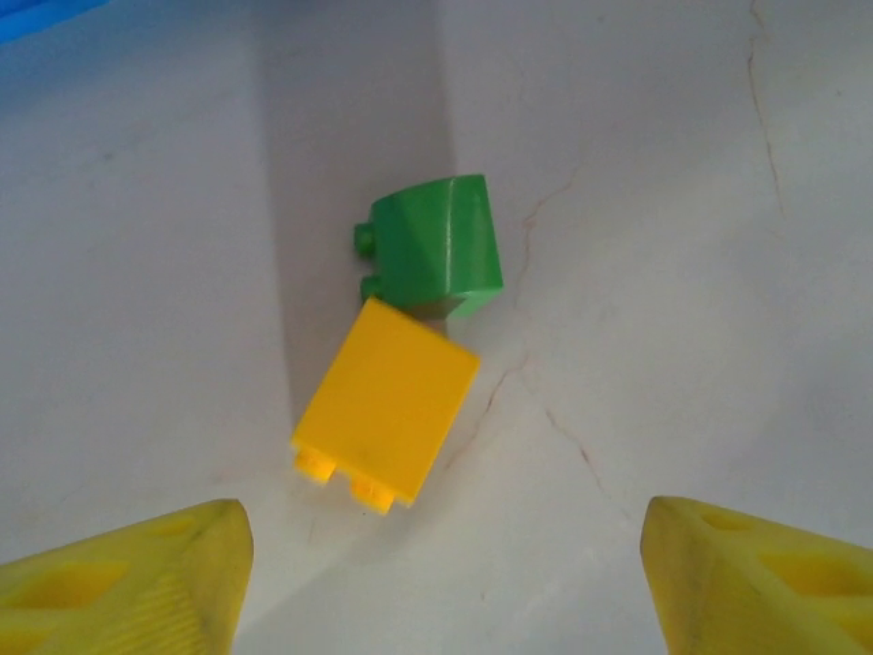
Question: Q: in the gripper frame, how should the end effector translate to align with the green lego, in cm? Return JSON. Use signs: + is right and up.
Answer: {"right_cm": -0.4, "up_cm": 3.3}

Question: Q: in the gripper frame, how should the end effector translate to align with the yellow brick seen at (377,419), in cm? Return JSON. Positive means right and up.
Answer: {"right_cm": -1.5, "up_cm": 0.1}

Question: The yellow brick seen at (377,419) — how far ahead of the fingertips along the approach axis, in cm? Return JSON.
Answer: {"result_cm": 3.0}

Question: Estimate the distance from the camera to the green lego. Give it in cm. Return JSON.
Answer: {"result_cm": 13.3}

